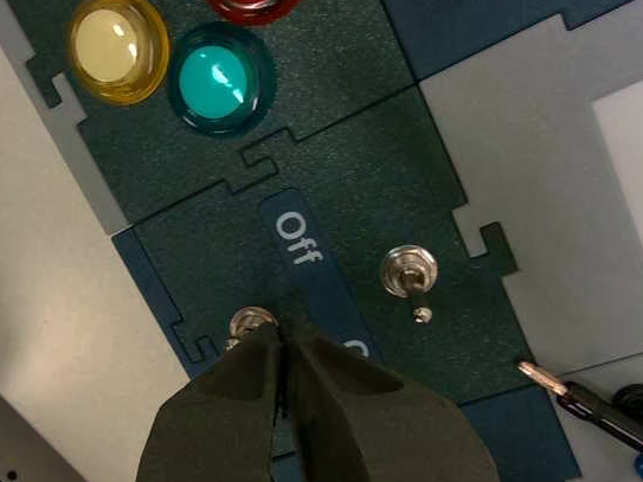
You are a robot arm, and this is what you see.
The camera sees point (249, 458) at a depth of 2.7 inches.
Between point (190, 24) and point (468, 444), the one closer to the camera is point (468, 444).
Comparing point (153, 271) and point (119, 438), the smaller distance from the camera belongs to point (153, 271).
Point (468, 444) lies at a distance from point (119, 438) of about 11.0 inches.
